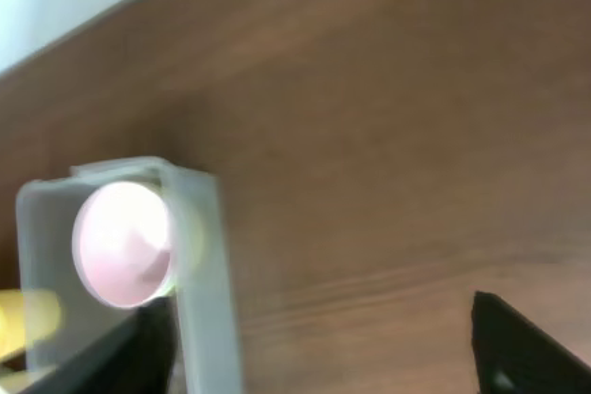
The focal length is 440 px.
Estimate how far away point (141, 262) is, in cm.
43.0
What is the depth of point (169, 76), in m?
0.510
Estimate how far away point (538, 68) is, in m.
0.376
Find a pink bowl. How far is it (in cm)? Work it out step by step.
Pixel: (124, 253)
Edges: (124, 182), (124, 307)
Size in the image = 307 - 182 = 125 px
Physical size ~ 12.2 cm
Depth = focal length * physical size / size in the image = 440 * 12.2 / 125 = 42.9 cm
